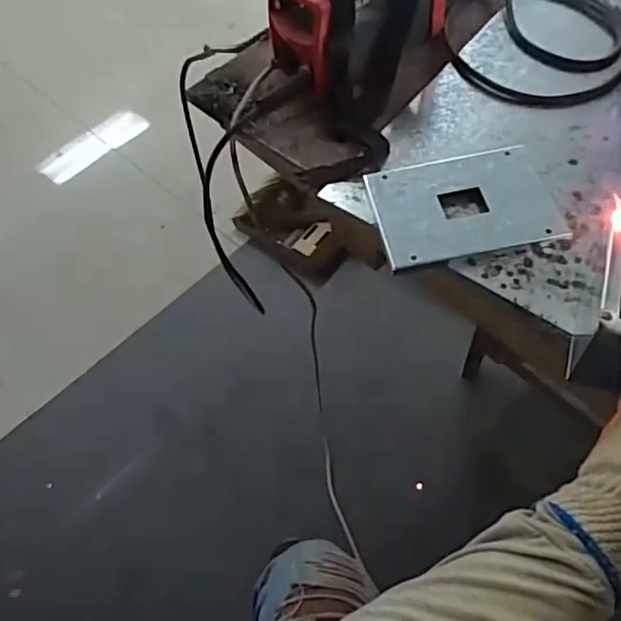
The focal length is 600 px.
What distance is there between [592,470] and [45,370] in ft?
5.04

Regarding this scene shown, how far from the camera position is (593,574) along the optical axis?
1.163 ft

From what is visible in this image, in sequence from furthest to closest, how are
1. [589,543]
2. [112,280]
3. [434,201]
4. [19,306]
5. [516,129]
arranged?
[112,280] → [19,306] → [516,129] → [434,201] → [589,543]

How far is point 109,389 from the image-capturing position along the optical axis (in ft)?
4.73

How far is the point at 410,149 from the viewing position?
68.8 centimetres

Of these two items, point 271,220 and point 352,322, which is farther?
point 271,220

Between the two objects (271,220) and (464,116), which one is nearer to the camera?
(464,116)

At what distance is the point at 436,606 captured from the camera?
1.171 ft

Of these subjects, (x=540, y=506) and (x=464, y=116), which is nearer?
(x=540, y=506)

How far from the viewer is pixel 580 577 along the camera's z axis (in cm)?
35.3

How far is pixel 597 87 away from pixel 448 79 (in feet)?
0.57

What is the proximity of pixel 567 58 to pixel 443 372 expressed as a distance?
617 millimetres

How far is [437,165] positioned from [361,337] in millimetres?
528

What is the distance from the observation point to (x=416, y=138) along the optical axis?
69.6 cm

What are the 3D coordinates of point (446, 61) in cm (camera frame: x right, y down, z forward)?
(17.4, -31.9, 76.9)

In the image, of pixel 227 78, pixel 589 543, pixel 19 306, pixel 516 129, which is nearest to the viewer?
pixel 589 543

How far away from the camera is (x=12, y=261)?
1.50 m

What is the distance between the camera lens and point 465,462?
3.783 ft

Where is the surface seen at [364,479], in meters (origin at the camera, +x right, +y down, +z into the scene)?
(0.103, 0.323, 1.148)

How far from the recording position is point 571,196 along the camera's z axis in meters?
0.63

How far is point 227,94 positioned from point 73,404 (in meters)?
0.97

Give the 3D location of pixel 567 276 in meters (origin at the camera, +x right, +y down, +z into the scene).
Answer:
(0.249, -0.033, 0.582)

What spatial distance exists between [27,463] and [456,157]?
1165mm
